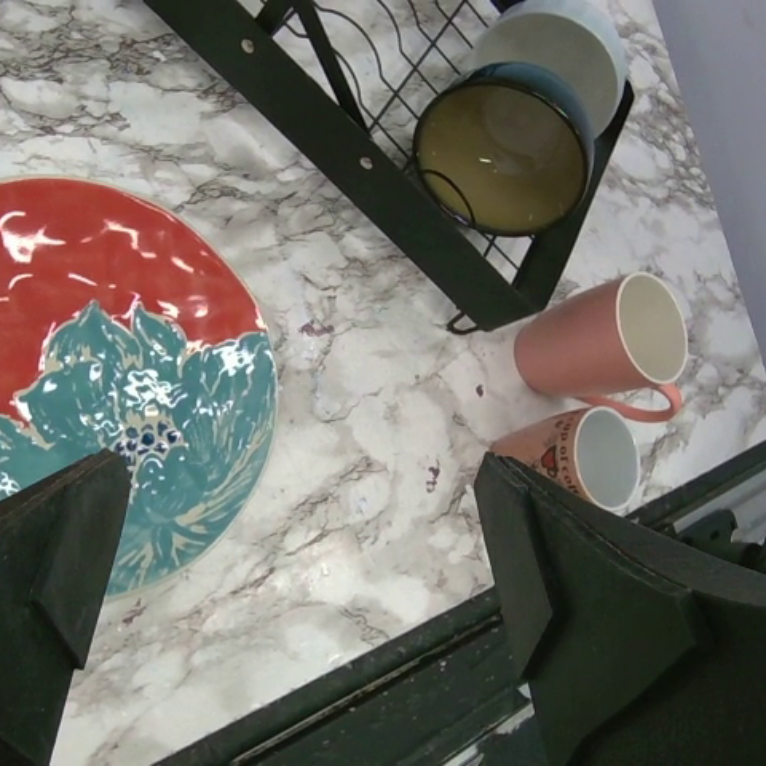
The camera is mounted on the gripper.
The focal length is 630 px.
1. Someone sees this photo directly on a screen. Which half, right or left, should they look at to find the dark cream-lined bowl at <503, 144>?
right
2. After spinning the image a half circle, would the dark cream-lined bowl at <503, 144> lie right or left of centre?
left
